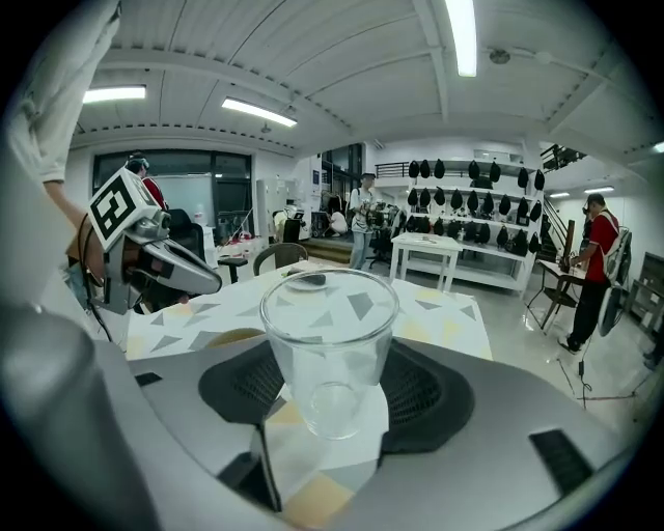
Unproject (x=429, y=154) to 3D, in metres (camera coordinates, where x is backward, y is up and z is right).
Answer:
(-4.779, 4.012, 3.609)

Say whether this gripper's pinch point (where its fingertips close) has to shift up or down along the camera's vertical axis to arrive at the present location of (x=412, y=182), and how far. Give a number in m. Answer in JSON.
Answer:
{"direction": "up", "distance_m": 1.212}

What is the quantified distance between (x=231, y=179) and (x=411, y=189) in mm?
3884

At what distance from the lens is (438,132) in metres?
2.206

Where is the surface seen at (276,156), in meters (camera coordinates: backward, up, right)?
(-3.615, 2.758, -1.538)

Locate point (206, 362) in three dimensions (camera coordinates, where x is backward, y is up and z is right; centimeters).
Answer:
(-4.9, -4.5, -5.5)

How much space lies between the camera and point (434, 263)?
2404 mm

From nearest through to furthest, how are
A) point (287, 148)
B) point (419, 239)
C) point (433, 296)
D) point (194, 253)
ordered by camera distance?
point (433, 296) → point (194, 253) → point (419, 239) → point (287, 148)

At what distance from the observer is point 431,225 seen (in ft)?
6.634

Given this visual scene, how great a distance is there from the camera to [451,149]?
164.21 inches

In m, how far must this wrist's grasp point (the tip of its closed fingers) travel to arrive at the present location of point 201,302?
0.476

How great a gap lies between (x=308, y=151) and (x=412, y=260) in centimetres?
375.4

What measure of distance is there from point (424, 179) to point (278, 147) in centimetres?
362.8

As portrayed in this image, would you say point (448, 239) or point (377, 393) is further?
point (448, 239)

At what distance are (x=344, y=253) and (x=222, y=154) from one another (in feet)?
12.375

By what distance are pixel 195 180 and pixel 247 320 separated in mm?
4039

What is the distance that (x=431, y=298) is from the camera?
41.0 cm

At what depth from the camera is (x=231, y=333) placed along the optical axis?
219 mm

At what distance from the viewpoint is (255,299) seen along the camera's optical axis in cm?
41.9

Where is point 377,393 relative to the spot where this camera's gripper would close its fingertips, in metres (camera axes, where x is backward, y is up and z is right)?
(-0.069, -0.134, 0.067)

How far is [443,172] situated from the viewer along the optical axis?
1718 mm

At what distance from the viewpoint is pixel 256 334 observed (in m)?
0.229

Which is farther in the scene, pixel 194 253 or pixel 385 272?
pixel 385 272

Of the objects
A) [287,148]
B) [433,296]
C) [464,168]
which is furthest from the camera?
[287,148]

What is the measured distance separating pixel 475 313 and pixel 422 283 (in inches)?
79.62

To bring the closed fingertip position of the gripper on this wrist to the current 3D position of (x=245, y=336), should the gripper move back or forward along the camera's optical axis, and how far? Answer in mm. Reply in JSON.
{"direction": "forward", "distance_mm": 119}
